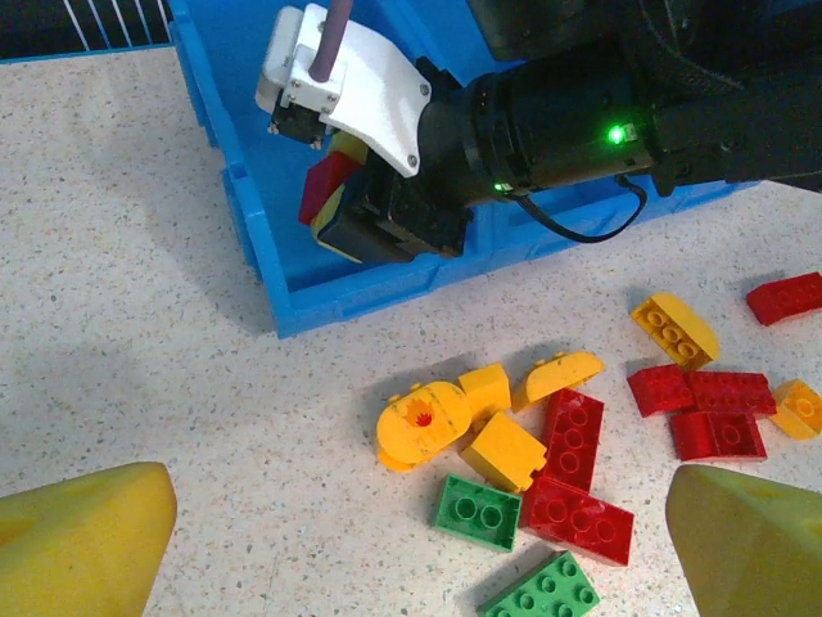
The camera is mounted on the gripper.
[request] Would the dozen loose bricks at <570, 431> be on the right or left hand side of a person looking over the camera's shoulder?
[reply] right
[request] Would turning the camera left reduce the error in centring the dozen loose bricks at <570, 431>?
[reply] no
